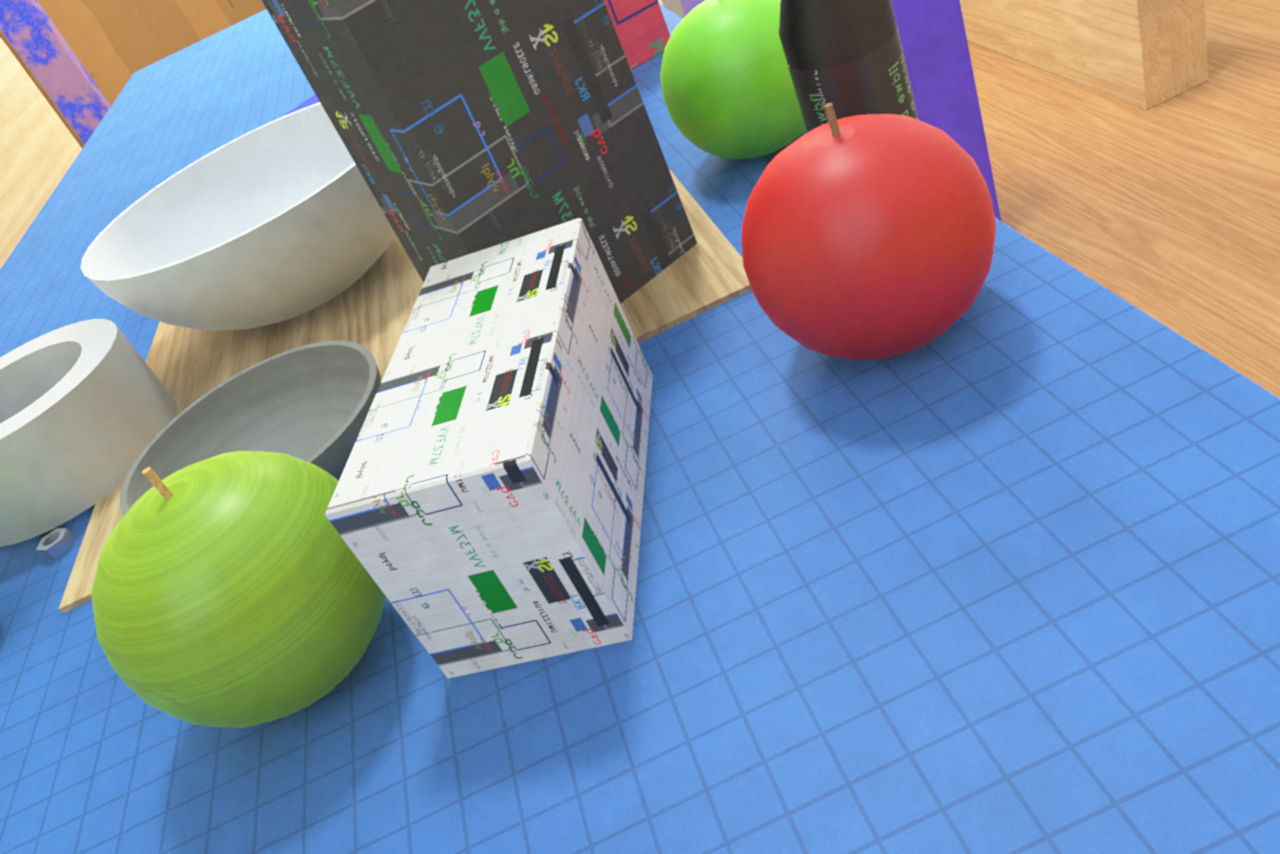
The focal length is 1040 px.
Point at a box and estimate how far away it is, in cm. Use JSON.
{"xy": [506, 459], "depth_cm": 25.6}
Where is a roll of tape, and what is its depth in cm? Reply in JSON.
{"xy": [72, 424], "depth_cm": 46.5}
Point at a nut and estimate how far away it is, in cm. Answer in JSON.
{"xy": [56, 544], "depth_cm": 45.4}
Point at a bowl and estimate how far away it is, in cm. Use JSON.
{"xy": [260, 258], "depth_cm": 49.1}
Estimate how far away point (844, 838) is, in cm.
22.5
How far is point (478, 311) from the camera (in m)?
0.326
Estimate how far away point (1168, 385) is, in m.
0.293
